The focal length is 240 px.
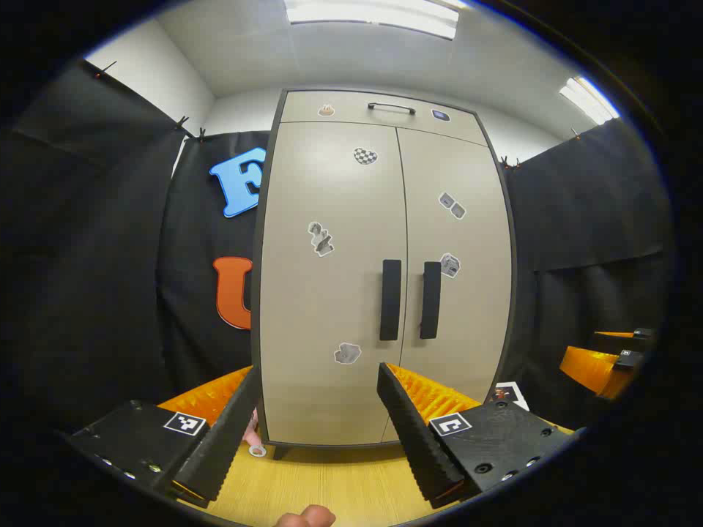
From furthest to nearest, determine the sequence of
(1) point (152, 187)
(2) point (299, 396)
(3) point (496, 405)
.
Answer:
(1) point (152, 187), (2) point (299, 396), (3) point (496, 405)

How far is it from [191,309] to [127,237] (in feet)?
1.21

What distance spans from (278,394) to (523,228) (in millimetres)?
1109

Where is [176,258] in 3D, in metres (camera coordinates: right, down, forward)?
(-0.619, -0.025, 0.662)

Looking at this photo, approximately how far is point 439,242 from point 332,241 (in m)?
0.19

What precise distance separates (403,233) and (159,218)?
2.666 ft

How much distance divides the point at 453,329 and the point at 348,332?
192 millimetres

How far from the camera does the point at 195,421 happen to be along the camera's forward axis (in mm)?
55

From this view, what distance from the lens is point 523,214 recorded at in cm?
83.6

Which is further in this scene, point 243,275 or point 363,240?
point 243,275

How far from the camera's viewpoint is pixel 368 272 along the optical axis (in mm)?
371

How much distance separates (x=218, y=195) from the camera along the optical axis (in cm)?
74.2

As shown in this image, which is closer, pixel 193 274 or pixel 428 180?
pixel 428 180

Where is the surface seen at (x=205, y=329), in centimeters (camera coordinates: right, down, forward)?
(-50.6, 26.5, 67.4)

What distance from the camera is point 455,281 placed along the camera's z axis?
0.39 meters

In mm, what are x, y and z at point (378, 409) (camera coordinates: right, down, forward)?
(58, 306, 355)

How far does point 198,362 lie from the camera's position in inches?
25.75

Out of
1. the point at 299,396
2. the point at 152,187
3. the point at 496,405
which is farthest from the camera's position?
the point at 152,187

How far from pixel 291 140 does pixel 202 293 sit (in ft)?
2.10

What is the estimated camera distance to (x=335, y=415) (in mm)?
345

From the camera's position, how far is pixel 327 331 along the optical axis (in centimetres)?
35.5

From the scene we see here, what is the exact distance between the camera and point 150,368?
489 millimetres

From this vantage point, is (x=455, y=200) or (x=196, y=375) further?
(x=196, y=375)
